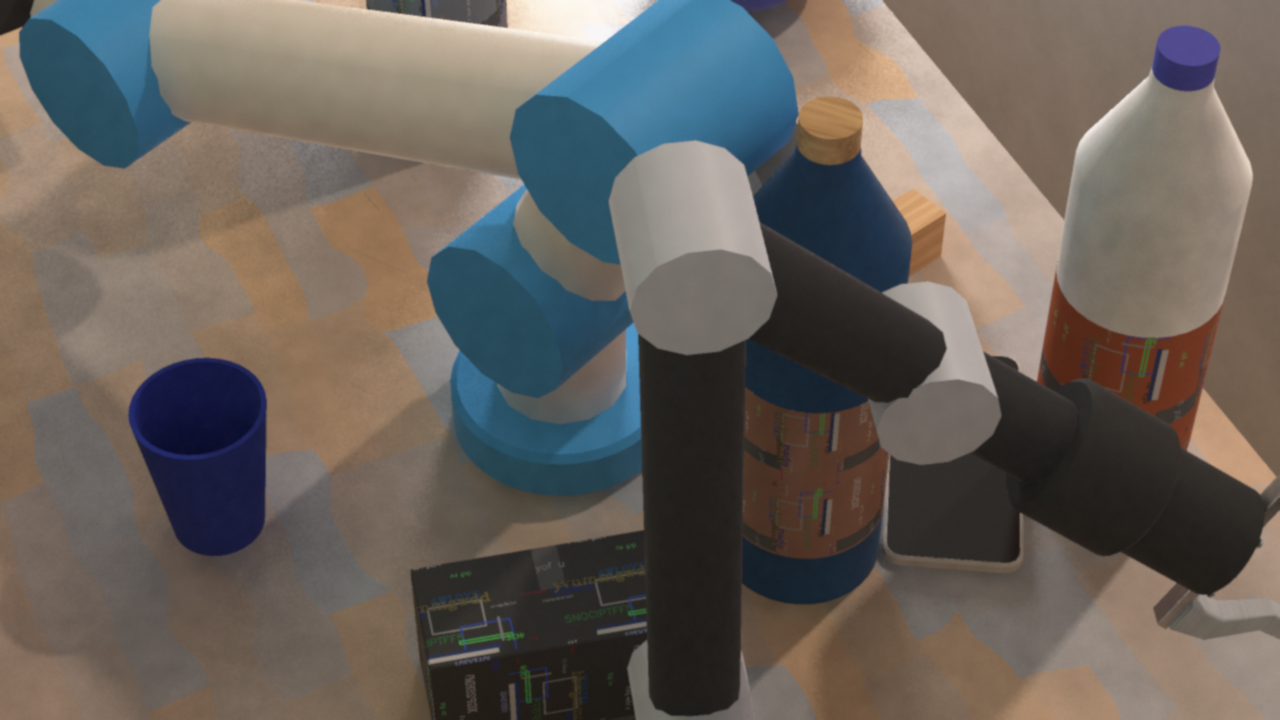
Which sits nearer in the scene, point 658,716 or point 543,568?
point 658,716

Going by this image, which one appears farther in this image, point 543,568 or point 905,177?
point 905,177

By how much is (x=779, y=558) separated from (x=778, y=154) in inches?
13.74

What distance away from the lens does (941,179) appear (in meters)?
1.588

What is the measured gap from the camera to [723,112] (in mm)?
1194

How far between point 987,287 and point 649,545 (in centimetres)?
50.4

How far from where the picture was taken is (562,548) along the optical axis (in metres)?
1.282

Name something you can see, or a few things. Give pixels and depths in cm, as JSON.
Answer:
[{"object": "cup", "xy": [200, 422], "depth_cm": 137.7}, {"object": "box", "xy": [533, 631], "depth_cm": 124.6}]

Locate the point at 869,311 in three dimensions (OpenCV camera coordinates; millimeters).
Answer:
(95, -20, 1037)

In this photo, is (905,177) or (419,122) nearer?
(419,122)

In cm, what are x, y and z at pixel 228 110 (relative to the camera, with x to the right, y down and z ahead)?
(-22.3, -13.5, 135.2)

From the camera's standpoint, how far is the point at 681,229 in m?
0.928

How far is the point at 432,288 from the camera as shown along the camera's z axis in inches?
53.39

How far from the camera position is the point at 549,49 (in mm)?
1238

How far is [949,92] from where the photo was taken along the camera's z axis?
1.645 metres

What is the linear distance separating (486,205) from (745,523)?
341mm

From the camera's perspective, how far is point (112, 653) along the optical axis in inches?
52.47

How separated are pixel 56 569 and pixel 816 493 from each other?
422 mm
